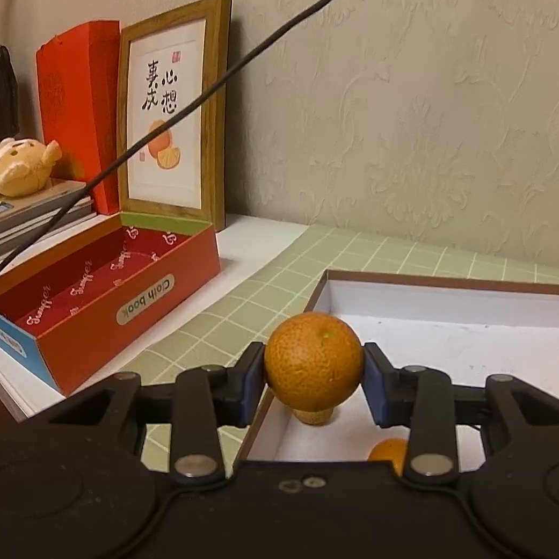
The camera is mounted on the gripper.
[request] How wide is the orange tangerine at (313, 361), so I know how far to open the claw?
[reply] Approx. 3.6 cm
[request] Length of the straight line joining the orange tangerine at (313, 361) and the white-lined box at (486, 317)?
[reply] Approx. 25.4 cm
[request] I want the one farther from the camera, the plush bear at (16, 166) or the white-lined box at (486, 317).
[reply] The plush bear
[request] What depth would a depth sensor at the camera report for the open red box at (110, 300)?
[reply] Approx. 30.7 cm
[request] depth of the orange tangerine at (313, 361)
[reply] Approx. 13.3 cm
